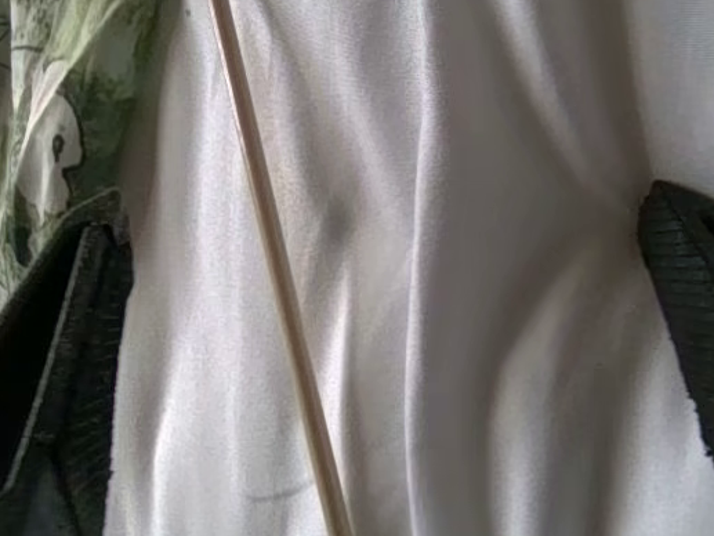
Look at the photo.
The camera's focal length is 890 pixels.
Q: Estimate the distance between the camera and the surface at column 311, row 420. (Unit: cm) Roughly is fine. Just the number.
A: 16
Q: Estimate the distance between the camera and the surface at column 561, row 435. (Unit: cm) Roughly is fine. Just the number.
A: 12
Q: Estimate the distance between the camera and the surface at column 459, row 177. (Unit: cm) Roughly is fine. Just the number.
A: 13
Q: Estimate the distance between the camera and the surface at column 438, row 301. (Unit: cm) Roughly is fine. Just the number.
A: 13
